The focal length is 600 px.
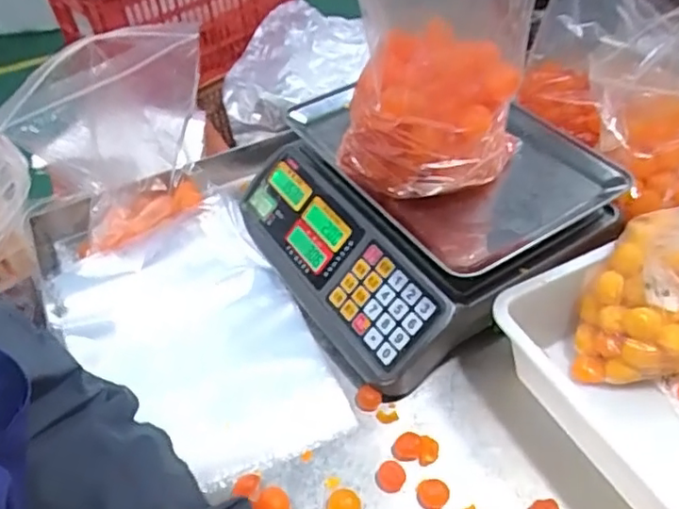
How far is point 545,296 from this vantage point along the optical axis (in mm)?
586

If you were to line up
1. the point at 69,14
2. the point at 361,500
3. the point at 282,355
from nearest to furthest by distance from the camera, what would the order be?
1. the point at 361,500
2. the point at 282,355
3. the point at 69,14

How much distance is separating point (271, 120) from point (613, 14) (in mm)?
678

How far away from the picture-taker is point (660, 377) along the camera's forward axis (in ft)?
1.92

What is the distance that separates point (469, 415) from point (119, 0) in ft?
2.97

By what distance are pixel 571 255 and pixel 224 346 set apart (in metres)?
0.38

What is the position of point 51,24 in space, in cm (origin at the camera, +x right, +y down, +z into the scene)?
(-118.0, -94.4, 246.6)

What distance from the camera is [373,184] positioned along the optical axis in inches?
24.03

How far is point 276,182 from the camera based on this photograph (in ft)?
2.44

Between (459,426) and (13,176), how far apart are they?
2.158ft

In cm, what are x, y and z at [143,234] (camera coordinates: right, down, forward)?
(-24.2, -2.5, 74.4)

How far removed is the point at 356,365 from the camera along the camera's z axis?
620 millimetres

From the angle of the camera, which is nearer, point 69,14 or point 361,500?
point 361,500

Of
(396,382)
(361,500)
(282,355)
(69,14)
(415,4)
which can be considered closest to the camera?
(415,4)

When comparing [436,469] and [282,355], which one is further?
[282,355]

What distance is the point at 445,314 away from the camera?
563 mm

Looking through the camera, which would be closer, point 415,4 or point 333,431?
point 415,4

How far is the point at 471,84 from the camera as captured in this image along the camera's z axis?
53.2 centimetres

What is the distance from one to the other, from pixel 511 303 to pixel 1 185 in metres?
0.67

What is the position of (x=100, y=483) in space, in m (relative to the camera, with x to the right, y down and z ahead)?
(-0.145, 0.139, 0.365)

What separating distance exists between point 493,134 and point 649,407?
307 mm

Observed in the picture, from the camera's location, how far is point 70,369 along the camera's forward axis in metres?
0.39

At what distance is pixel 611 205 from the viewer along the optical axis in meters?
0.63
